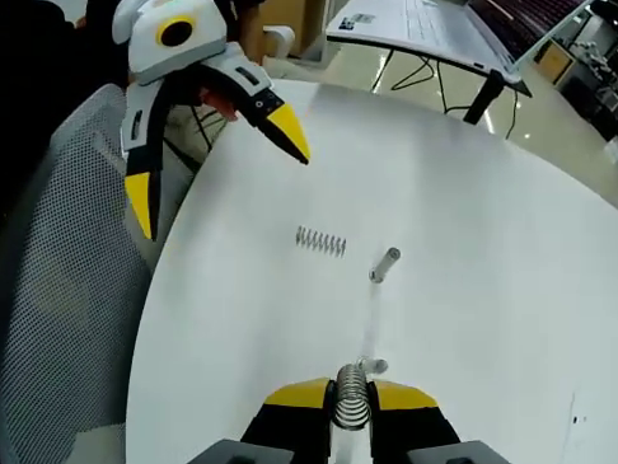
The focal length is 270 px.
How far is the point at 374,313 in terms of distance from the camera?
0.25m

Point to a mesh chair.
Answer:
(56, 272)

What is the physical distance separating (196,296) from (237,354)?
72mm

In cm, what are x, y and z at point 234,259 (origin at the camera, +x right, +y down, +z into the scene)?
(-7.8, 2.7, 27.2)

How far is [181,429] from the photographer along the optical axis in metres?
0.19

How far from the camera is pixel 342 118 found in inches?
14.86

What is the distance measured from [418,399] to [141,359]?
0.27 meters

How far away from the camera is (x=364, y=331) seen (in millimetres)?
240

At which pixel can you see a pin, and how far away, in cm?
[383, 265], 23.1 cm

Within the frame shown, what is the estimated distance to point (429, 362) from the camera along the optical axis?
8.82 inches

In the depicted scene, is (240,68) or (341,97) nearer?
(240,68)

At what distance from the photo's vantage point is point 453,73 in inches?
78.75

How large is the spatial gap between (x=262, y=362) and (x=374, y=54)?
8.450ft

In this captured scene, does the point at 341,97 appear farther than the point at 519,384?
Yes

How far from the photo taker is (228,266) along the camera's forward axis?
0.27 m

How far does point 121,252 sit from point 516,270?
1.569 feet

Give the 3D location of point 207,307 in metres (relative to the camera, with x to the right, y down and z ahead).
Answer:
(-0.103, 0.071, 0.249)

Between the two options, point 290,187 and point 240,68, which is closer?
point 240,68

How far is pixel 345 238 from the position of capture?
0.936 feet
